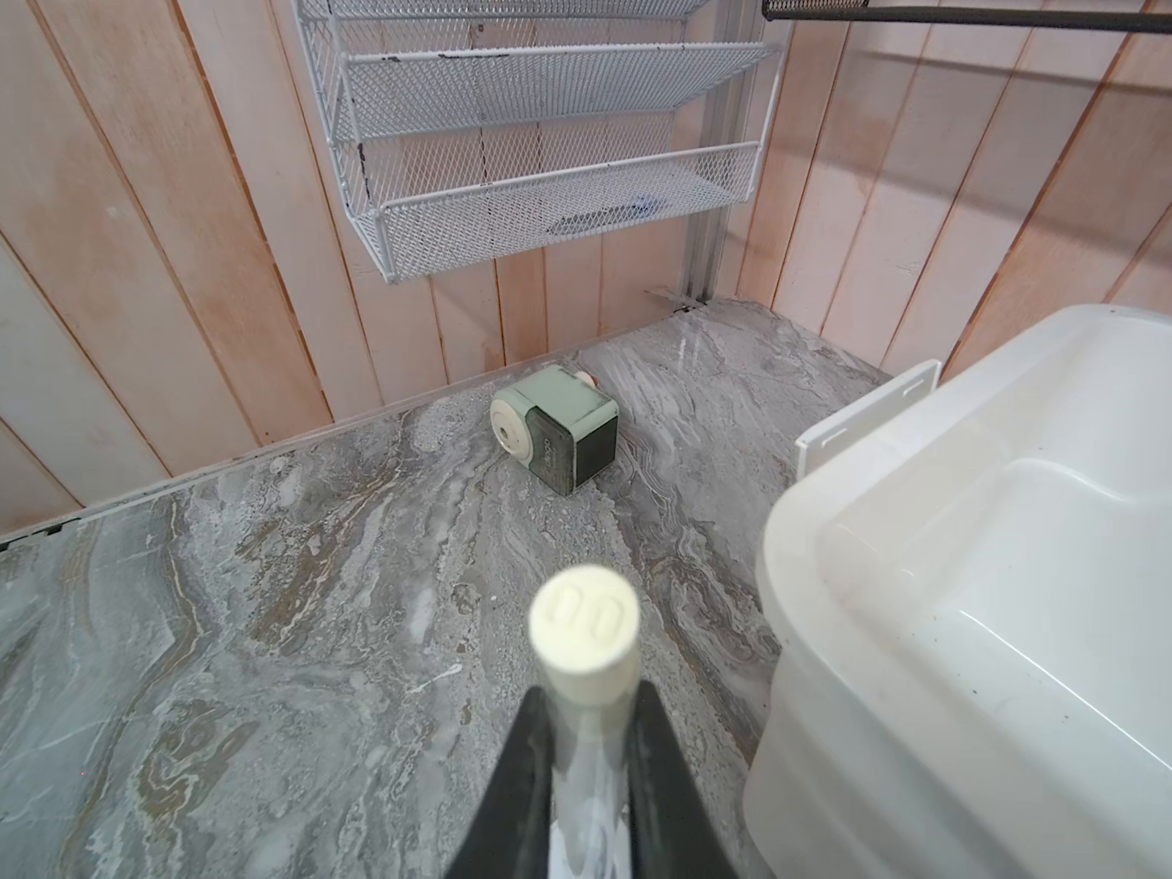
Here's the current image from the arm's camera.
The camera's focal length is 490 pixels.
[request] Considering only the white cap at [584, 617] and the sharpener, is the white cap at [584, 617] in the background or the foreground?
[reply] The foreground.
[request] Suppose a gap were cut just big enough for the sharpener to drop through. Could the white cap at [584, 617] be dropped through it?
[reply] Yes.
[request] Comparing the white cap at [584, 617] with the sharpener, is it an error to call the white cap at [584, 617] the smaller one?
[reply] No.
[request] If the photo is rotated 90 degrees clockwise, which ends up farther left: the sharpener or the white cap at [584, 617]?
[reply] The white cap.
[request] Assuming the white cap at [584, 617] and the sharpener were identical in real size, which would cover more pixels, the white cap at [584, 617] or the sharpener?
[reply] The white cap.
